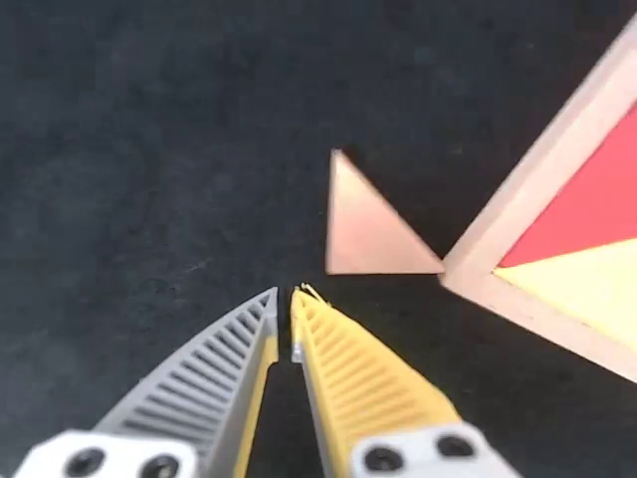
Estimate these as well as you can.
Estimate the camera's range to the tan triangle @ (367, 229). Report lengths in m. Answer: Maybe 0.134 m.
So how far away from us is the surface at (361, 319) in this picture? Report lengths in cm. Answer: The depth is 14.8 cm.
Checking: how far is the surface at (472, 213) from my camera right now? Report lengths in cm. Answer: It's roughly 13.3 cm from the lens.
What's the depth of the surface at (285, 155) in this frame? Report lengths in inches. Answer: 5.0 in, roughly.
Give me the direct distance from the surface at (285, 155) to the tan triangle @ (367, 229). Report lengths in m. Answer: Roughly 0.032 m in a straight line.
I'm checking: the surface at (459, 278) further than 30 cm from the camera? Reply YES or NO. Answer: NO.
